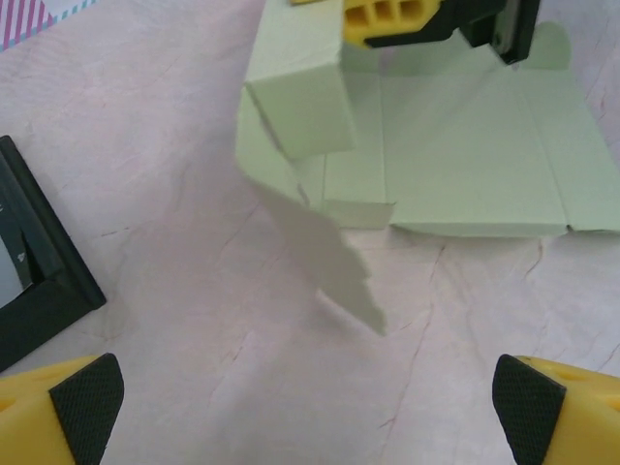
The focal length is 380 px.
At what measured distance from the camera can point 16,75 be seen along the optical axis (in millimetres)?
332

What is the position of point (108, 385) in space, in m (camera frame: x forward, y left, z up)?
(0.090, 0.047, -0.036)

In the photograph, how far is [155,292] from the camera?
21.2 centimetres

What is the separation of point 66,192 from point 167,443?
0.588 ft

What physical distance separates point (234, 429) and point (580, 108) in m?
0.30

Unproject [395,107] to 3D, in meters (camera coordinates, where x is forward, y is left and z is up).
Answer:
(0.274, -0.066, 0.091)

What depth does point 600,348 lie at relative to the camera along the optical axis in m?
0.18

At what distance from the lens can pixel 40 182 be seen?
262mm

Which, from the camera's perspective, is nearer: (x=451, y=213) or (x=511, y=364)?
(x=511, y=364)

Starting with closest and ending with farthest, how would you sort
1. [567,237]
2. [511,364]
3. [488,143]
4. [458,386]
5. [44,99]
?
[511,364]
[458,386]
[567,237]
[488,143]
[44,99]

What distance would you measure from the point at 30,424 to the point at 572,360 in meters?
0.21

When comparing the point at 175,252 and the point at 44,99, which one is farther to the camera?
the point at 44,99

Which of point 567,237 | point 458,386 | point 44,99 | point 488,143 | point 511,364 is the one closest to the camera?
point 511,364

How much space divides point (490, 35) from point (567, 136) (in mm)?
109

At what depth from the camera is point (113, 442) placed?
173mm

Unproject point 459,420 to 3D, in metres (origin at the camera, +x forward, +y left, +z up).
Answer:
(0.169, -0.070, -0.084)

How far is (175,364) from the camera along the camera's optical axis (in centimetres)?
19.0

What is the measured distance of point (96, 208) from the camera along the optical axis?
0.25 meters

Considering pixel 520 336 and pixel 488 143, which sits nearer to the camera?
pixel 520 336

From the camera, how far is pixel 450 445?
16.4 cm

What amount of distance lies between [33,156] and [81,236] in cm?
9.3

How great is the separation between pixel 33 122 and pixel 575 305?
0.39 m

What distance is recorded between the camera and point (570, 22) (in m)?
0.32
